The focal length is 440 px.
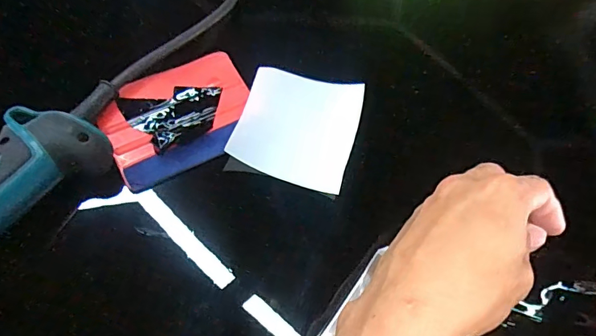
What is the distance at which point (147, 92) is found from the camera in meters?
0.278

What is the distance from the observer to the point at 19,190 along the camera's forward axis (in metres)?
0.218

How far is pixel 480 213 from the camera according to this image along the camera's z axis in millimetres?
217

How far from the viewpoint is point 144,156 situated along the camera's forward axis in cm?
26.7

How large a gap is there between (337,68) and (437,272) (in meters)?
0.486

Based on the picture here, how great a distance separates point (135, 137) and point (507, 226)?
0.704 ft

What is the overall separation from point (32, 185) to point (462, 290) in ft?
0.723

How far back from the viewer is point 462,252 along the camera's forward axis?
8.08 inches

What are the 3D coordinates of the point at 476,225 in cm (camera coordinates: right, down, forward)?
(8.2, 2.7, 21.3)

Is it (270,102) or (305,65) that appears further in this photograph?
(305,65)

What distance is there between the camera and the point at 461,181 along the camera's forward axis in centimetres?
23.9

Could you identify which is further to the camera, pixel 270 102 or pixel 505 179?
pixel 270 102

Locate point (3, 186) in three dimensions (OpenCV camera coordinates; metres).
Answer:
(-0.150, 0.009, 0.209)

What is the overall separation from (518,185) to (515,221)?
0.074ft

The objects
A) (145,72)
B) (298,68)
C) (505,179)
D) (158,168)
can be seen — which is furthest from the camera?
(298,68)

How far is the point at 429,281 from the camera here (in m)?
0.197

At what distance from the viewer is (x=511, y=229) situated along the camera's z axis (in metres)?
0.211

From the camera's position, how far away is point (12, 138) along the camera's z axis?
8.82 inches

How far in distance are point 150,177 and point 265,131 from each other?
0.078m

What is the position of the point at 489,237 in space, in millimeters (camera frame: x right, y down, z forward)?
(86, 32, 209)

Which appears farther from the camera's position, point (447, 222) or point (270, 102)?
point (270, 102)

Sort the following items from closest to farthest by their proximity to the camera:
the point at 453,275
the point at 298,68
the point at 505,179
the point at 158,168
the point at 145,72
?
1. the point at 453,275
2. the point at 505,179
3. the point at 158,168
4. the point at 145,72
5. the point at 298,68

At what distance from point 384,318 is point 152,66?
21.6 cm
